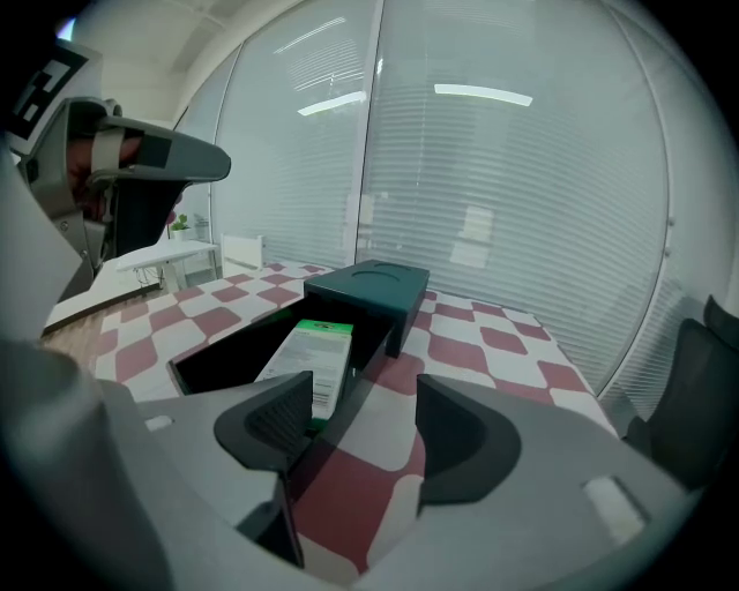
What's nearer the camera in this picture, the point at (x=341, y=353) or the point at (x=456, y=157)?
the point at (x=341, y=353)
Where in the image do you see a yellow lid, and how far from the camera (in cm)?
not found
Which lies at a shorter distance from the camera: the point at (x=284, y=212) or the point at (x=371, y=425)?
the point at (x=371, y=425)
camera to the point at (x=349, y=227) longer than camera to the open box at (x=215, y=361)? Answer yes or no.
yes
